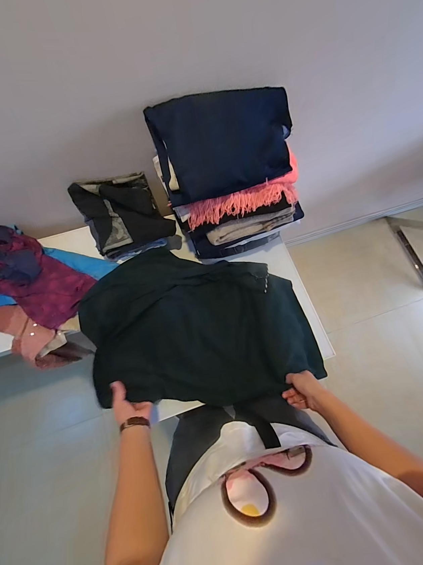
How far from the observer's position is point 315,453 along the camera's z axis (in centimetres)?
27.5

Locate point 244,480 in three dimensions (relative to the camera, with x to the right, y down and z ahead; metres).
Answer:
(0.037, 0.220, 0.267)

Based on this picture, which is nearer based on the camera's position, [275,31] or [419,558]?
[419,558]

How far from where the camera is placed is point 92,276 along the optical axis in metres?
0.685

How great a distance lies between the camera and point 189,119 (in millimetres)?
469

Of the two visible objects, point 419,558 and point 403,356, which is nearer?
point 419,558

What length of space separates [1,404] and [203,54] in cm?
216.7

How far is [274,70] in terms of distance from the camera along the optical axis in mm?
1469

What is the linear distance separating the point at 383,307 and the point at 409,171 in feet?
2.592

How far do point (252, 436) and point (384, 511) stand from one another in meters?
0.247

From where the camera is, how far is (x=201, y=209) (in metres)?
0.556

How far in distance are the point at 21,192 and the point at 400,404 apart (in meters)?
2.085

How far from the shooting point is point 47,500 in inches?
55.99

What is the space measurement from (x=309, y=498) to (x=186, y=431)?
23.55 inches

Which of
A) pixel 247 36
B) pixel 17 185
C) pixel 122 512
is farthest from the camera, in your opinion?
pixel 247 36

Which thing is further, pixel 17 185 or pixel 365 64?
pixel 365 64

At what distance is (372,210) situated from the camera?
1.641 metres

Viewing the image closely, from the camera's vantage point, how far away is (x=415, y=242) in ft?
5.320

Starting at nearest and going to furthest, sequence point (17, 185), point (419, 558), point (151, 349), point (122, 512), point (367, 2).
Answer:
point (419, 558)
point (122, 512)
point (151, 349)
point (17, 185)
point (367, 2)

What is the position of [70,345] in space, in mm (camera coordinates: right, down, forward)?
(-572, 257, 973)

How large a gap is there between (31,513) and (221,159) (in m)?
2.069

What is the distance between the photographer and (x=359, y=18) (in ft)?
4.205

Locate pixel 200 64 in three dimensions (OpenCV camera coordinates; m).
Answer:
(-0.053, -1.029, 1.134)
